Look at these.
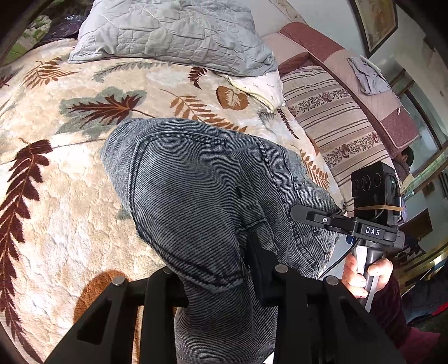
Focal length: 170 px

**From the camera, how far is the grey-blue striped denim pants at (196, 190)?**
0.101 m

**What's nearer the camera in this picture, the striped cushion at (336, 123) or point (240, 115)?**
Point (240, 115)

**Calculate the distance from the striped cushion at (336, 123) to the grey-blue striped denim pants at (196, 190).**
0.740 m

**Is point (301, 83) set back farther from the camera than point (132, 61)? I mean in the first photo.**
Yes

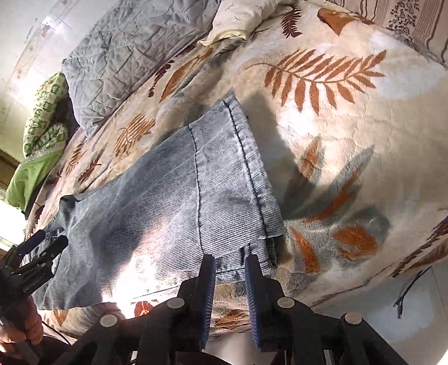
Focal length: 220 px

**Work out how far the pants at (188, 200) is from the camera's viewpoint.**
0.206 m

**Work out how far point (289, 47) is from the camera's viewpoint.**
0.291 m

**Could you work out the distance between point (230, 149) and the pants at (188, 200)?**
0.063 m

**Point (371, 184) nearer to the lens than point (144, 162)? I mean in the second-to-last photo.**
No

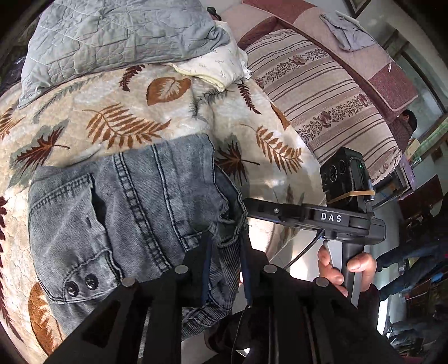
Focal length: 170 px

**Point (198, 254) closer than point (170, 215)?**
Yes

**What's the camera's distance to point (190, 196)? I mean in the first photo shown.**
0.096 m

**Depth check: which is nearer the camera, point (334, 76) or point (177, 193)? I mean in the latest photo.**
Point (177, 193)

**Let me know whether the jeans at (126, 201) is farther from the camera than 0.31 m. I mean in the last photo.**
No

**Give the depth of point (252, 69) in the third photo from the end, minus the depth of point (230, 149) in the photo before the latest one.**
0.258 m

